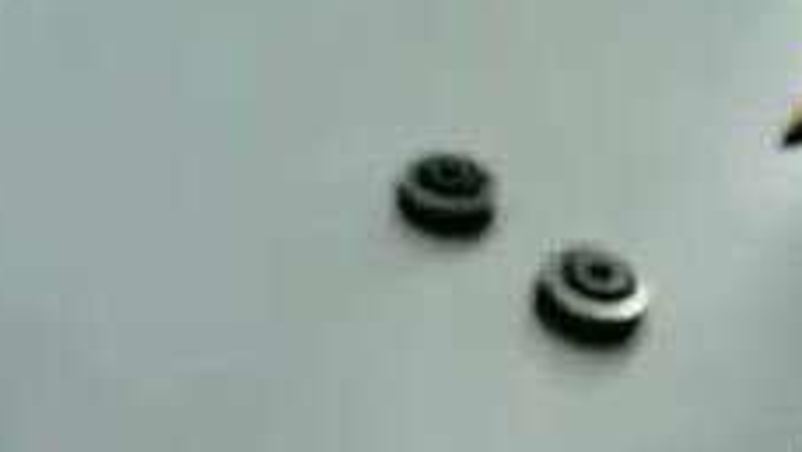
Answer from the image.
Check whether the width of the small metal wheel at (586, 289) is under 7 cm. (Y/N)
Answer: Y
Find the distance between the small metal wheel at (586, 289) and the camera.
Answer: Maybe 272 mm.
